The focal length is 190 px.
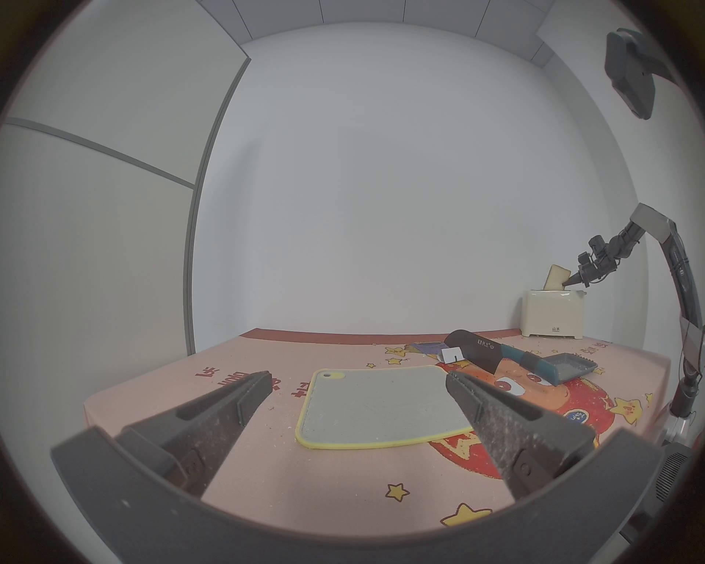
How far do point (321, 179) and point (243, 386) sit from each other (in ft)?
2.417

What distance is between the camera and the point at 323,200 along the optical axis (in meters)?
0.660

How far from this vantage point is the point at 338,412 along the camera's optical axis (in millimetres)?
225

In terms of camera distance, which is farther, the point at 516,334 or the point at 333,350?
the point at 516,334

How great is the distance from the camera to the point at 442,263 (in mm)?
643

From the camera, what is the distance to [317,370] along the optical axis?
35.0 centimetres

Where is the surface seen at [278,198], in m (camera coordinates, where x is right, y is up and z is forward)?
(-0.294, 0.325, 0.665)

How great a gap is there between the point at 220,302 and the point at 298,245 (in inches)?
15.74

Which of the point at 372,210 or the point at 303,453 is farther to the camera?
the point at 372,210

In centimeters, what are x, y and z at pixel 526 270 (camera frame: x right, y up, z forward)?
(70.8, 5.3, 63.0)

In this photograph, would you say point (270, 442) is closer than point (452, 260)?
Yes

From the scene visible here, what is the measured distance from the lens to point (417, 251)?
0.647 meters

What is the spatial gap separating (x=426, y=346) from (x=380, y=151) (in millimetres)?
722

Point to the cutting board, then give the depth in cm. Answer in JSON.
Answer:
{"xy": [378, 403], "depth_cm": 24.8}

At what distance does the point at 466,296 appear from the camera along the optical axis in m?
0.638

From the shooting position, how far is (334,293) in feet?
2.141

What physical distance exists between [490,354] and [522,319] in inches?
14.95

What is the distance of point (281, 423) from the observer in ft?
0.640
